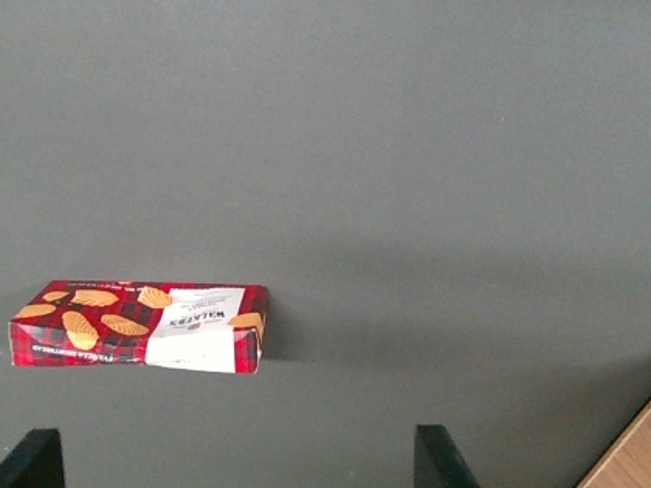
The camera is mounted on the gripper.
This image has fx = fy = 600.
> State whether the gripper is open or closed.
It is open.
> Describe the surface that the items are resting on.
It is a plain, smooth grey surface.
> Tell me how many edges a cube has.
A cube has 12 edges.
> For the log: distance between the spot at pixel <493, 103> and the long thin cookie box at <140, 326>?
Roughly 0.375 m.
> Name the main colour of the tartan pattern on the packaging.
The tartan pattern is mainly red.
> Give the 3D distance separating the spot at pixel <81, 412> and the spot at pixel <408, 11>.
Around 0.514 m.
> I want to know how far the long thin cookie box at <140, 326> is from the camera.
That's 0.528 m.
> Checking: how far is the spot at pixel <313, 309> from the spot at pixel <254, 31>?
They're about 0.267 m apart.
